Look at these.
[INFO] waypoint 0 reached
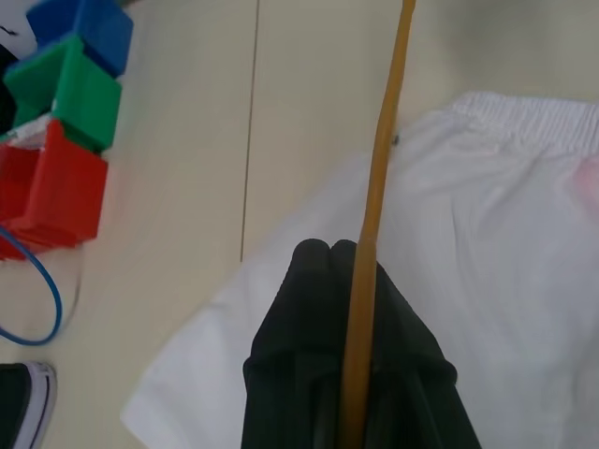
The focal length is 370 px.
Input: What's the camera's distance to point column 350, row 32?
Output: 34.9 cm.
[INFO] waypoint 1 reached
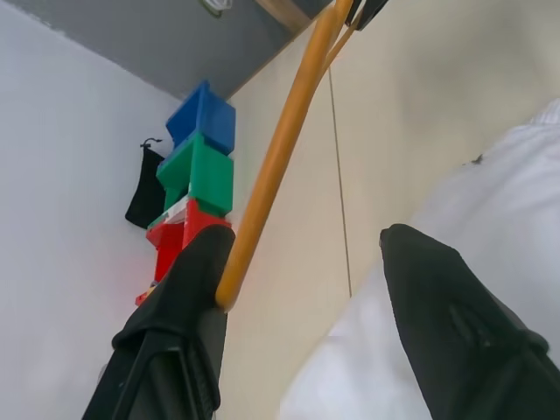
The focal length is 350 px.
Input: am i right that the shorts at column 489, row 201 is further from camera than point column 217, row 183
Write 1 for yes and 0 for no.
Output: 0
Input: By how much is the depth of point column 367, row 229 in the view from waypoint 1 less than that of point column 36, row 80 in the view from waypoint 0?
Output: 15.9 cm.
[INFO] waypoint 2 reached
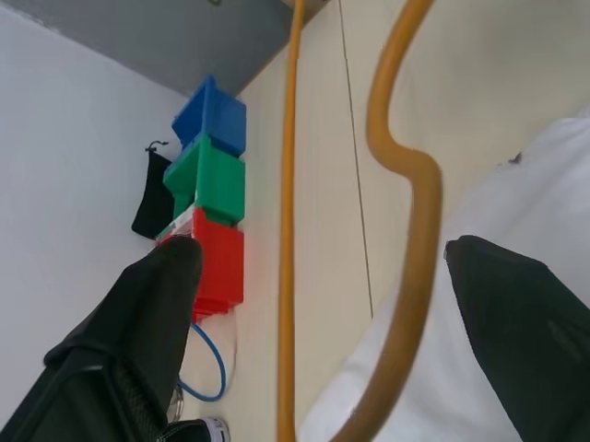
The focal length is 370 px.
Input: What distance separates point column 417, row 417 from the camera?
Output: 23.2 cm.
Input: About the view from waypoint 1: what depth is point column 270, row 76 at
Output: 61.5 cm.
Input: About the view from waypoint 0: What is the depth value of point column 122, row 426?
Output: 31.4 cm.
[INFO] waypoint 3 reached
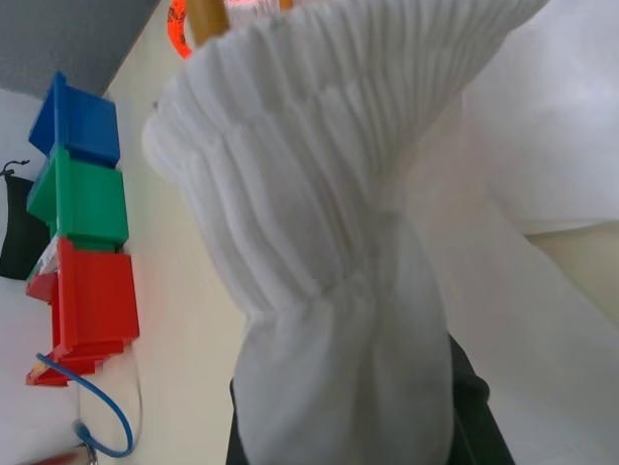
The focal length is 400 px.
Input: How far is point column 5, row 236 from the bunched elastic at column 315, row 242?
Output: 67.7 cm.
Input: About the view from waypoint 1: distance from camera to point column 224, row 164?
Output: 58.5 cm.
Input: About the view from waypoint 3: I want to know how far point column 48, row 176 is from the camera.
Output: 51.1 cm.
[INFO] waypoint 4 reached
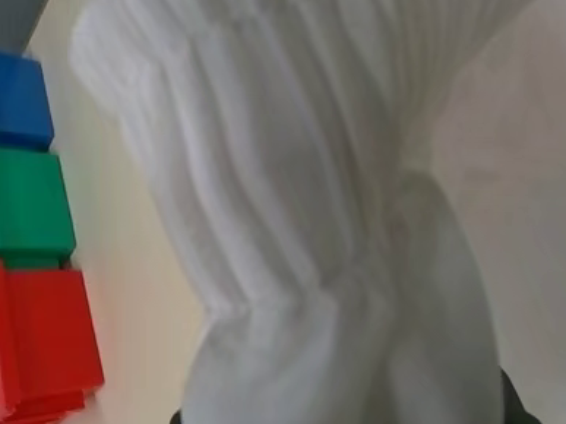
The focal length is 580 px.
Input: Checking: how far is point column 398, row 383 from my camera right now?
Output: 6.3 cm.
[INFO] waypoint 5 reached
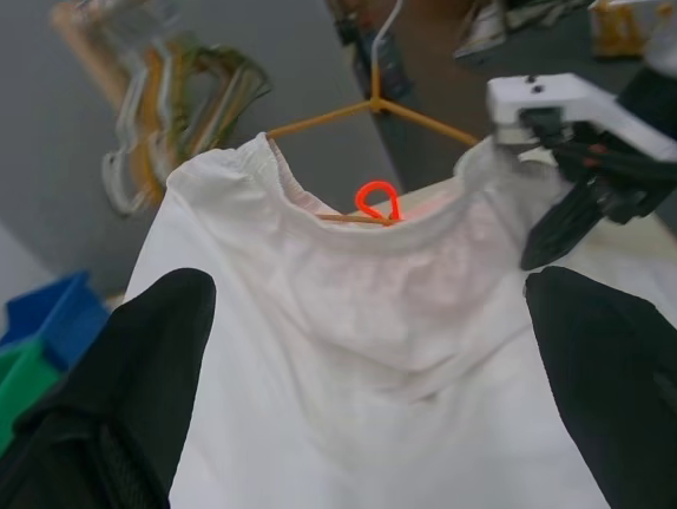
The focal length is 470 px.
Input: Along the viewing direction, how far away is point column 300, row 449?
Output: 31.9 cm.
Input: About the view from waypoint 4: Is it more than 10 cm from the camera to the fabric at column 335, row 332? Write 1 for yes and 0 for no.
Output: 0
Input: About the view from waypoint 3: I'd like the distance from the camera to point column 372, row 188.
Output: 6.2 cm.
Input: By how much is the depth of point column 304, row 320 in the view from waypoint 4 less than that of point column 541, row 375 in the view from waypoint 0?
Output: 12.5 cm.
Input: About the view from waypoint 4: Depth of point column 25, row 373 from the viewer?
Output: 41.9 cm.
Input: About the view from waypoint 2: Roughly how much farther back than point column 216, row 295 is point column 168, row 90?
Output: 34.1 cm.
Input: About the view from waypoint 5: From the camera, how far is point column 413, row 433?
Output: 30.6 cm.
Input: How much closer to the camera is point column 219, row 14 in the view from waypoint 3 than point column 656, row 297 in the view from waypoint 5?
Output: 23.0 cm.
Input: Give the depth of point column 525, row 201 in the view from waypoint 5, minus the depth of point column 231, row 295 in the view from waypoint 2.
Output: -16.1 cm.
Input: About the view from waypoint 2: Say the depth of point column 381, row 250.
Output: 31.8 cm.
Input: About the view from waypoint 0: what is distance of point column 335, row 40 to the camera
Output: 35.5 cm.
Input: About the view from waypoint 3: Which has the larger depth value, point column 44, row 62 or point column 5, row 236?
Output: Point column 44, row 62.
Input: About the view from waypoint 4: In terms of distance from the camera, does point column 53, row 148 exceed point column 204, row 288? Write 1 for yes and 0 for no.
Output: 1
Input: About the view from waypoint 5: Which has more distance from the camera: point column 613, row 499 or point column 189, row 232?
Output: Point column 189, row 232.
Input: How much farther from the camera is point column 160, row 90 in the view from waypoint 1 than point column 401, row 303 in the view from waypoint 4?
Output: 74.5 cm.
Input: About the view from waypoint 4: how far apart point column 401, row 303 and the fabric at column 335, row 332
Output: 0.9 cm.
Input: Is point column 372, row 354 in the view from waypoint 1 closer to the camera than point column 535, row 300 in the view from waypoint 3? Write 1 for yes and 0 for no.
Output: 0
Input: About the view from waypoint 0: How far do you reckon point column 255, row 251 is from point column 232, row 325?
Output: 6.3 cm.
